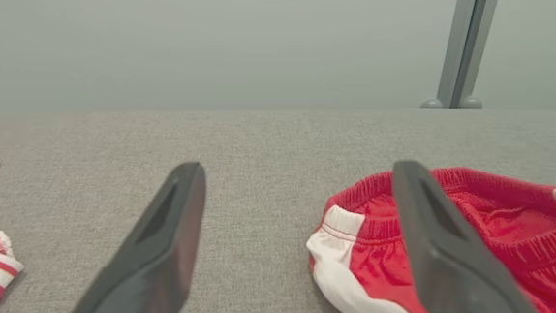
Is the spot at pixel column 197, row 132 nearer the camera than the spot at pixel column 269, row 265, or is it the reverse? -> The spot at pixel column 269, row 265.
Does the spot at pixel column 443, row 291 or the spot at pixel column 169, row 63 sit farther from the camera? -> The spot at pixel column 169, row 63.
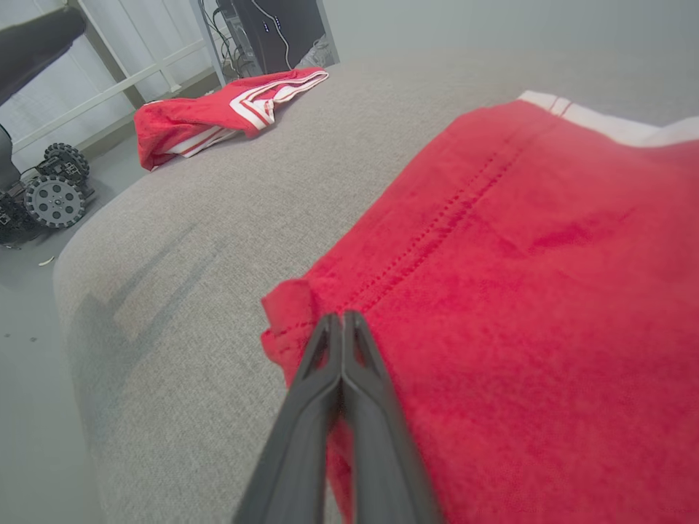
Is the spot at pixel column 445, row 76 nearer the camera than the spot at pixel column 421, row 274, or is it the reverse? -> The spot at pixel column 421, row 274.
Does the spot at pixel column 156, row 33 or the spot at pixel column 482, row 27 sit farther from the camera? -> The spot at pixel column 156, row 33.
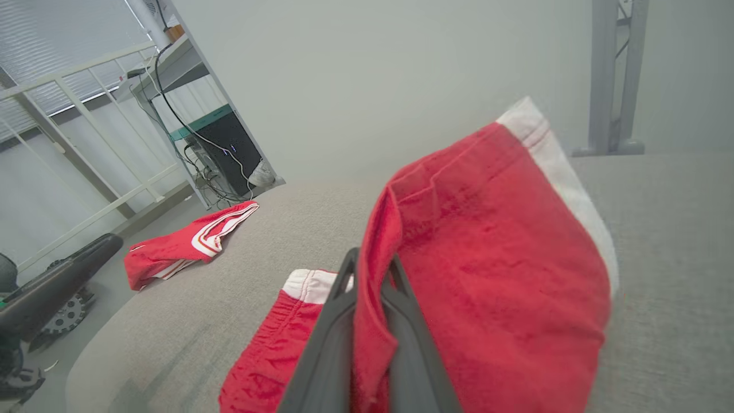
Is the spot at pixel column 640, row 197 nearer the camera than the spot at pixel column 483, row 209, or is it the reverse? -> The spot at pixel column 483, row 209.
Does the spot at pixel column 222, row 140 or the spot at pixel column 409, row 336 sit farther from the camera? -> The spot at pixel column 222, row 140.
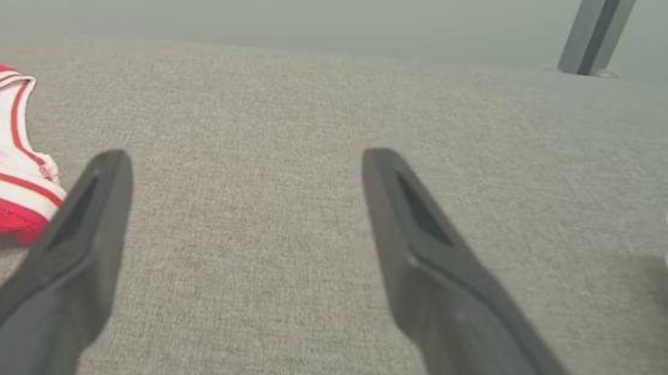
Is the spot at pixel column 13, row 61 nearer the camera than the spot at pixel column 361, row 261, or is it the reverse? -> The spot at pixel column 361, row 261.
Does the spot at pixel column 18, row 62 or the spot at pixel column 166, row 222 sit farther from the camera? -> The spot at pixel column 18, row 62.
